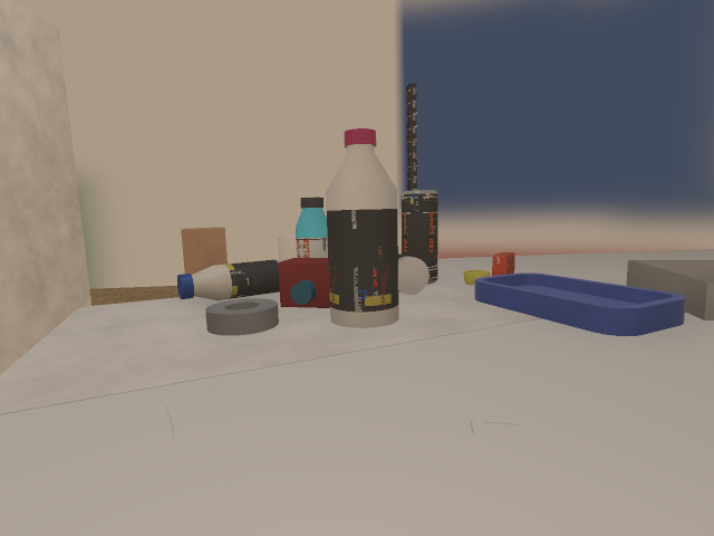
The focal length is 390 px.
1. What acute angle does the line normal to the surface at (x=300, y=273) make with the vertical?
about 90°
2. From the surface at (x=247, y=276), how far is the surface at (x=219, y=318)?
about 153 mm
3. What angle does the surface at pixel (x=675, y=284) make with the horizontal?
about 90°
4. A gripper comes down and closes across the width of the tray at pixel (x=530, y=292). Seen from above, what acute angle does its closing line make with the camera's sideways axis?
about 25°
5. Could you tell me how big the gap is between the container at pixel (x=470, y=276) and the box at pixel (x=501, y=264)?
about 10 mm
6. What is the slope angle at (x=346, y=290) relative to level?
about 90°
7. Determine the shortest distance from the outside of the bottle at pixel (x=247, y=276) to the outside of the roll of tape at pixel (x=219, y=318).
about 82 mm
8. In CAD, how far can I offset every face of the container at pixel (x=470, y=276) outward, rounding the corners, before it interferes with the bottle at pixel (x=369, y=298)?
about 189 mm
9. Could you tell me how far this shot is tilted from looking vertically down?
about 82°
